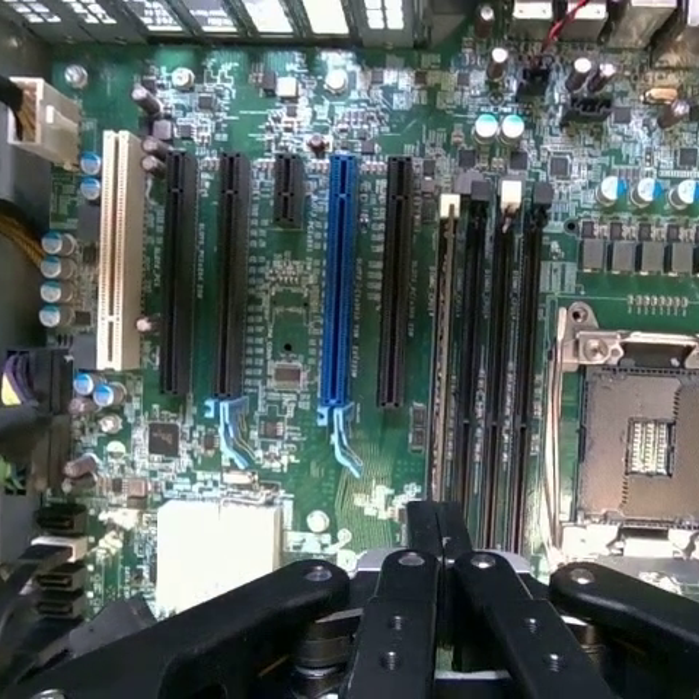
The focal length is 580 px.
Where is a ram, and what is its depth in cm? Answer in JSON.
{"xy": [444, 350], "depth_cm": 21.1}
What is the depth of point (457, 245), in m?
0.21
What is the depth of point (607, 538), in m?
0.21
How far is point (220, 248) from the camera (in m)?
0.21
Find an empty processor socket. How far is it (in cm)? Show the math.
Position in the image: (647, 437)
Opposite edges: (645, 524), (656, 368)
Size in the image = sqrt((656 - 645)**2 + (524 - 368)**2) = 156 px
True size ~ 5.7 cm
Depth = focal length * true size / size in the image = 580 * 5.7 / 156 = 21.2 cm
